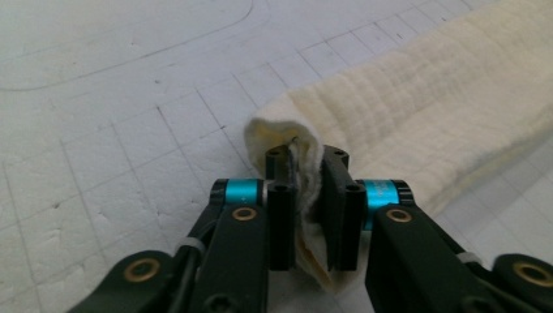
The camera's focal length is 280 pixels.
Q1. the depth at the spot at pixel [325, 104], in millimetres?
A1. Around 111 mm.

Q2. Where along the depth axis is the cloth near [424, 111], counting from the camera, in millimetres?
A2. That's 129 mm.

Q3. From the camera, how far is the spot at pixel [350, 266], in millimetres?
A3. Depth: 76 mm.

Q4. Could you check which is nearer to the camera, the spot at pixel [346, 84] or the spot at pixel [347, 279]?
A4. The spot at pixel [347, 279] is closest.

Q5. hey which is further back, the spot at pixel [223, 86] or the spot at pixel [307, 30]
A5. Farther: the spot at pixel [307, 30]

